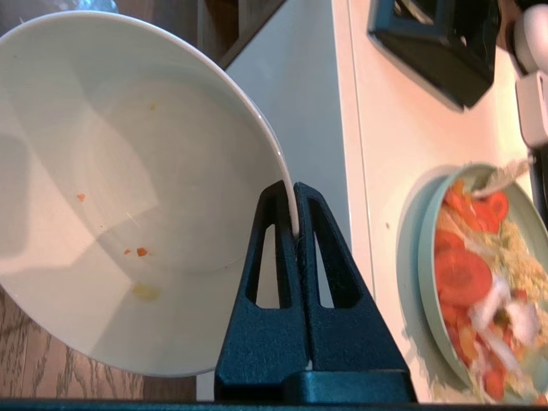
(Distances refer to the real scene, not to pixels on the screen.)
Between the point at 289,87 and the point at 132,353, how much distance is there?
29.1 cm

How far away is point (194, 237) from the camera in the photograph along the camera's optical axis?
191 millimetres

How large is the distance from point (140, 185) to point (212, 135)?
0.052m

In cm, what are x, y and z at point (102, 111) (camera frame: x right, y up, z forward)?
(-7.6, 4.1, 16.0)

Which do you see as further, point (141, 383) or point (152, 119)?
point (141, 383)

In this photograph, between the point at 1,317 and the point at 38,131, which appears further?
the point at 1,317

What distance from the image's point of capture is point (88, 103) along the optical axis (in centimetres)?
15.4

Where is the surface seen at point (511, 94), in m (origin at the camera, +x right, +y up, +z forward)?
(0.324, 0.152, 0.513)

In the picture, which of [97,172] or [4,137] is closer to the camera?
[4,137]

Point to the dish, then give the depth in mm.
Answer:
(111, 189), 182 mm

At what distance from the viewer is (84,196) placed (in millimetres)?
179

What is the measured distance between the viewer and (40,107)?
14.4cm

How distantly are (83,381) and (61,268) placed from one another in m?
0.456

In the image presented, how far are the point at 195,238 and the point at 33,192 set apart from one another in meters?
0.077

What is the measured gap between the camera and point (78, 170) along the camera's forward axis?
17.2 centimetres

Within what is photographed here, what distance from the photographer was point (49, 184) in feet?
0.547

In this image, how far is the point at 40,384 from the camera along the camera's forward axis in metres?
0.494

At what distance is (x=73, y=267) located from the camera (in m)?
0.175
